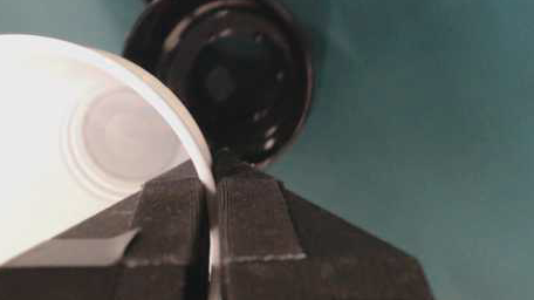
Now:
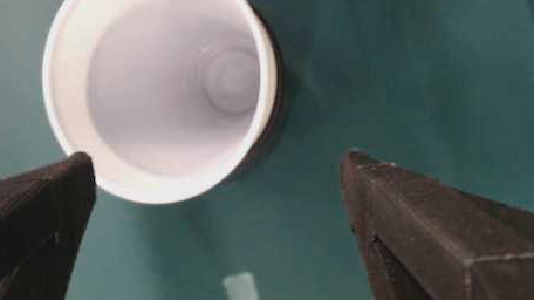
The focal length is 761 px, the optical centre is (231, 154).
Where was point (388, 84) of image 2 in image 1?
[414, 28]
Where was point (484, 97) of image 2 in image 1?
[512, 27]
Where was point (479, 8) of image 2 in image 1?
out of view
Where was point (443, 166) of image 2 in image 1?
[478, 101]
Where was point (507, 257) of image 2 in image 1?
on the gripper
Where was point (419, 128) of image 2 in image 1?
[451, 67]
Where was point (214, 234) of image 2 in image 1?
hidden
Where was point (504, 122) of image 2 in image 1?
out of view
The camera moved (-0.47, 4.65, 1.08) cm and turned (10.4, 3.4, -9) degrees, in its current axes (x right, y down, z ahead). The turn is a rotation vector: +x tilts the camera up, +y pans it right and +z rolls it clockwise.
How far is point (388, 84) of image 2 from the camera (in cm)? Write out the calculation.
Same point in image 1: (414, 28)
Lens distortion: small
Corrected for the turn = (414, 28) rotated by (-10.4, -3.4, 9) degrees = (372, 193)
Shift in y = 193 − 84 = 109 px
Pixels from centre = 193 − 154 = 39 px
Depth = (focal length × move down − pixels from centre × move ahead) / shift = (761 × 4.65 − 39 × 1.08) / 109 = (3538.65 − 42.12) / 109 = 3496.53 / 109 = 32.1 cm
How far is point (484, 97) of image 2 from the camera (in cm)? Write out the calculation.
Same point in image 1: (512, 27)
Lens distortion: small
Corrected for the turn = (512, 27) rotated by (-10.4, -3.4, 9) degrees = (465, 207)
Shift in y = 207 − 97 = 110 px
Pixels from centre = 207 − 154 = 53 px
Depth = (focal length × move down − pixels from centre × move ahead) / shift = (761 × 4.65 − 53 × 1.08) / 110 = (3538.65 − 57.24) / 110 = 3481.41 / 110 = 31.6 cm
